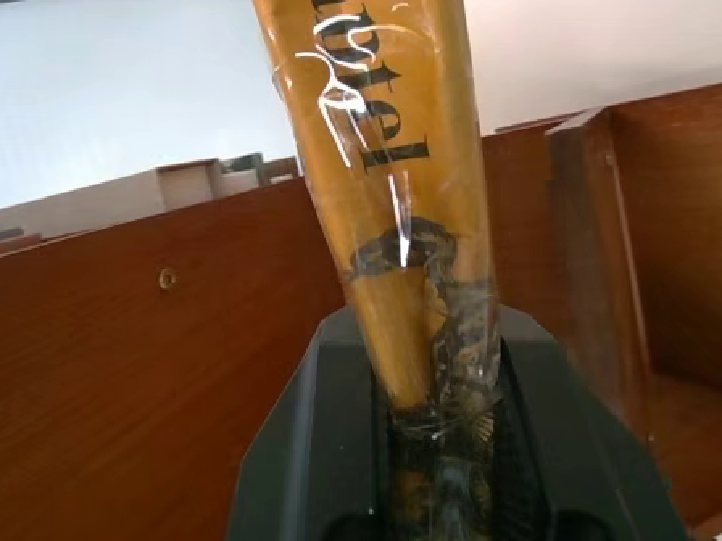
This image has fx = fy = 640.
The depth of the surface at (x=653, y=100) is 33.0 centimetres.
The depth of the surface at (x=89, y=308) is 16.9 centimetres.
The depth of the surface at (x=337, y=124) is 6.2 centimetres.
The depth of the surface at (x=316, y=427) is 6.3 centimetres.
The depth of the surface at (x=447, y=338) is 6.6 centimetres.
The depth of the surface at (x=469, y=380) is 6.7 centimetres.
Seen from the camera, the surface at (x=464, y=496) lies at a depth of 6.9 centimetres.
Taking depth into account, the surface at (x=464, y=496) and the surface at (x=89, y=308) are 13.2 centimetres apart.
